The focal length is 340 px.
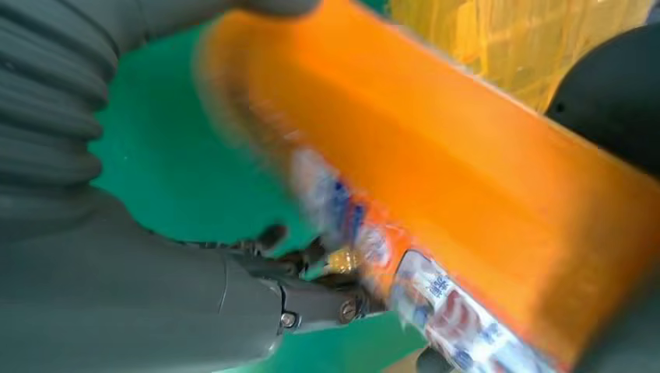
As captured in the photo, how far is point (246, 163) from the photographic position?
277mm

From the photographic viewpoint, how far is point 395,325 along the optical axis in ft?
1.957

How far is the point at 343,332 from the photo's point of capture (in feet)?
1.710
